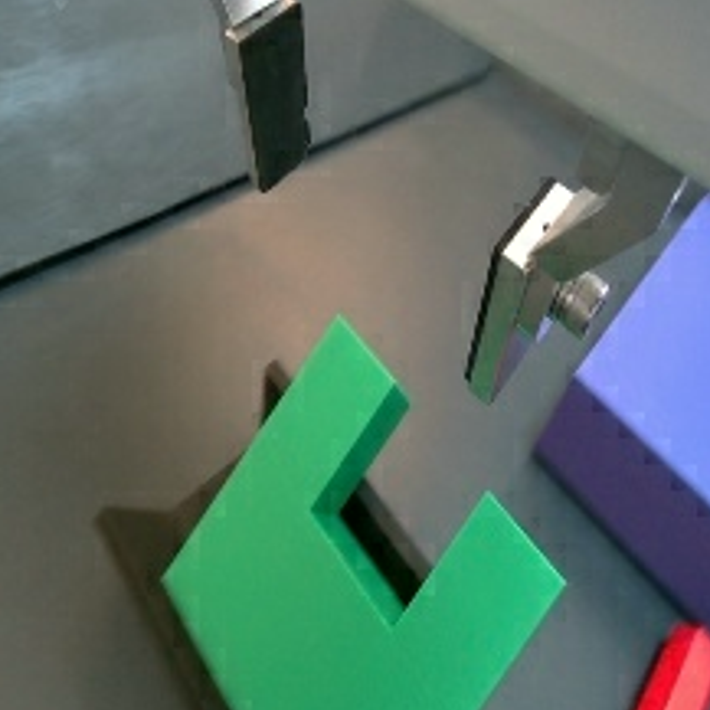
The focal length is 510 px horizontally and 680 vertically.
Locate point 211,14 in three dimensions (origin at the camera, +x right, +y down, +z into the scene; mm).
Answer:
(-101, -179, 356)

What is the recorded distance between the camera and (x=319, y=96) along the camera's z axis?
0.412 m

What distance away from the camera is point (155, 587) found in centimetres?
18.4

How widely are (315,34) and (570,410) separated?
298 mm

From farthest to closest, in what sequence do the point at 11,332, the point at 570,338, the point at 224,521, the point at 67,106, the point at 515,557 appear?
1. the point at 570,338
2. the point at 67,106
3. the point at 11,332
4. the point at 224,521
5. the point at 515,557

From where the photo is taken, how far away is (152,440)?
0.826ft

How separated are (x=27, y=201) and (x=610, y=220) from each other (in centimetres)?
30.4

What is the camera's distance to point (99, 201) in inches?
12.07

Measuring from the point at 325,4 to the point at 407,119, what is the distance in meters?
0.104

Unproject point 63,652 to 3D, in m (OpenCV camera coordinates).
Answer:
(-0.114, 0.088, 0.196)

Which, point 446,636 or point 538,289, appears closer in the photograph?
point 538,289

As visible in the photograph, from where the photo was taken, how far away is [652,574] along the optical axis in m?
0.264

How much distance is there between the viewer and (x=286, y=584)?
173mm

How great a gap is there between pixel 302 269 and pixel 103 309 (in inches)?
4.81

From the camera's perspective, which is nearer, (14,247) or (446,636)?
(446,636)

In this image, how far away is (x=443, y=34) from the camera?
1.674 ft

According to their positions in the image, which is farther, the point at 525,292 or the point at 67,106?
the point at 67,106

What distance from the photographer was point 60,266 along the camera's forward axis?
0.297 meters

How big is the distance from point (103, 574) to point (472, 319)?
24.6cm

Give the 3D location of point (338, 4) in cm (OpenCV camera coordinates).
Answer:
(-1.4, -22.1, 42.9)

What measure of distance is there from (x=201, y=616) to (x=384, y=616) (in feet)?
0.219

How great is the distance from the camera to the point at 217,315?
30.3cm

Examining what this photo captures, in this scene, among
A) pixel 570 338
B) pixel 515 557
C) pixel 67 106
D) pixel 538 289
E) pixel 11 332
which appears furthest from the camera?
pixel 570 338
